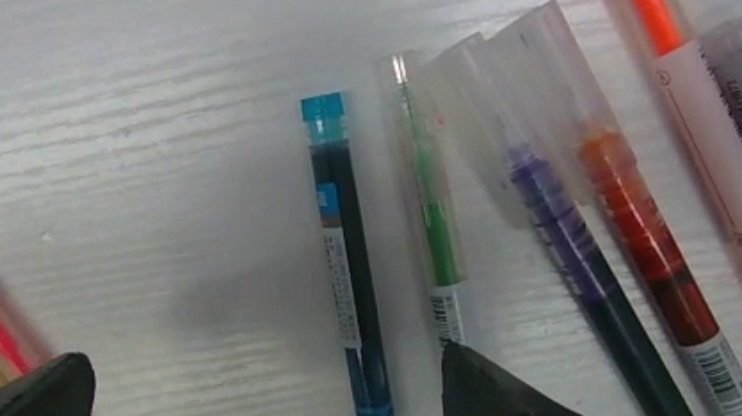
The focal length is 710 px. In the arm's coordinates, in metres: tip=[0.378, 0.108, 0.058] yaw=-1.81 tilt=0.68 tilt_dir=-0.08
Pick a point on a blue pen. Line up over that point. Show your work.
Blue pen: pixel (358, 360)
Going straight down, the gripper lands at: (283, 330)
Offset right in the image ≈ 0.019 m
Offset up in the image ≈ -0.005 m
Image right, in the arm's axes = (cos(yaw), sin(yaw)) = (cos(-1.81), sin(-1.81)) = (-0.237, -0.972)
Image up, in the arm's axes = (-sin(yaw), cos(yaw)) = (0.972, -0.237)
Move = offset right × image right + offset up × image up = 0.019 × (-0.237, -0.972) + (-0.005) × (0.972, -0.237) = (-0.009, -0.017) m
New position = tip + move = (0.378, 0.108) + (-0.009, -0.017) = (0.369, 0.091) m
Length of the move = √((-0.009)² + (-0.017)²) = 0.019 m
Lined up to begin with (within 0.02 m)? 0.019 < 0.02, so yes
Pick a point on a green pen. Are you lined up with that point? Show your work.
Green pen: pixel (433, 224)
Going straight down, the gripper lands at: (283, 330)
Offset right in the image ≈ 0.036 m
Offset up in the image ≈ 0.027 m
Image right, in the arm's axes = (cos(yaw), sin(yaw)) = (cos(-1.81), sin(-1.81)) = (-0.237, -0.972)
Image up, in the arm's axes = (-sin(yaw), cos(yaw)) = (0.972, -0.237)
Move = offset right × image right + offset up × image up = 0.036 × (-0.237, -0.972) + 0.027 × (0.972, -0.237) = (0.018, -0.041) m
New position = tip + move = (0.378, 0.108) + (0.018, -0.041) = (0.396, 0.067) m
Length of the move = √(0.018² + (-0.041)²) = 0.045 m
Lined up (within 0.02 m)? 0.045 ≥ 0.02, so no
